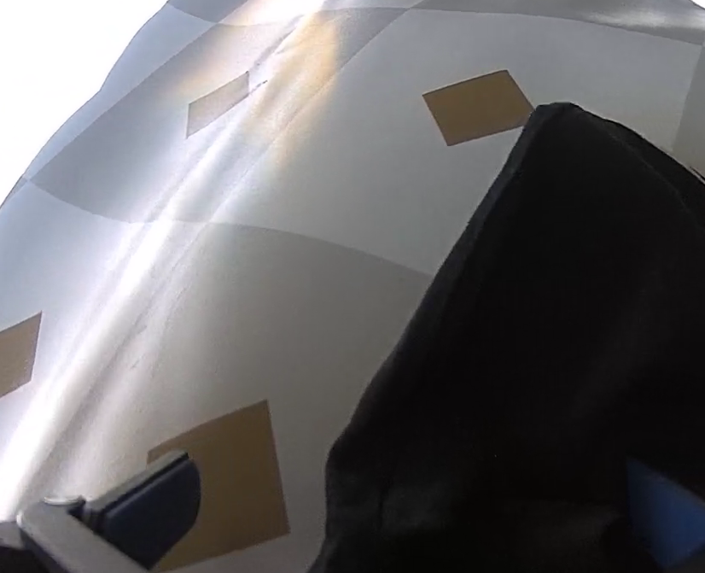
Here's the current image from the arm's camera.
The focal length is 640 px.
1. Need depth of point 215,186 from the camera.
Approximately 290 mm.
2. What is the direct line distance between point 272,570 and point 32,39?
Approximately 431 mm.
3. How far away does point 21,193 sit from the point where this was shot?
About 350 mm from the camera.
